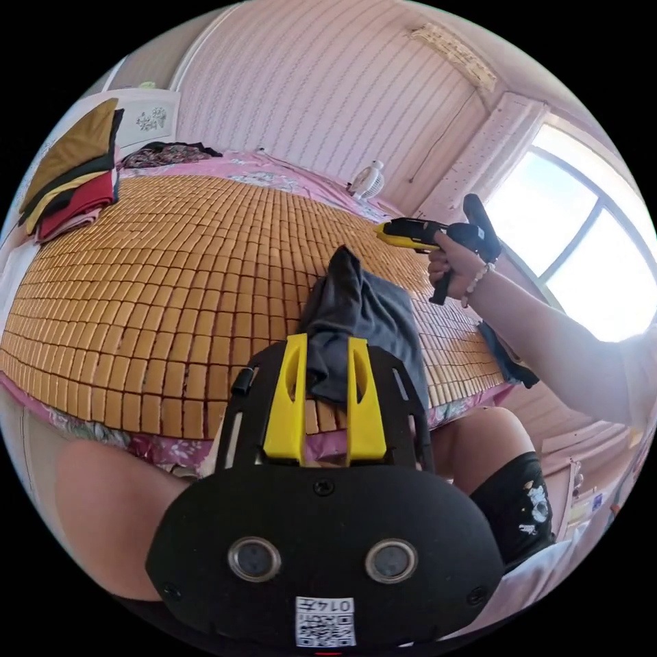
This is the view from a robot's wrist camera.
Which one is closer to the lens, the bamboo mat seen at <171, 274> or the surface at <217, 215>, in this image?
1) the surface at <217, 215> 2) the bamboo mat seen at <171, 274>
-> 2
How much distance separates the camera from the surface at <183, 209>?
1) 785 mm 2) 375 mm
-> 2
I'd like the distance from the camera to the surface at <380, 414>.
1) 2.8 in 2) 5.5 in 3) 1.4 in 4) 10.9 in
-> 1
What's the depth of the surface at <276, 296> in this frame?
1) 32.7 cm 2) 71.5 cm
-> 1
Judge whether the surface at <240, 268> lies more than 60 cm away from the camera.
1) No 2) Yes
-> 1
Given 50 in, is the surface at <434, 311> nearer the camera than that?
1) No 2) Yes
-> 2
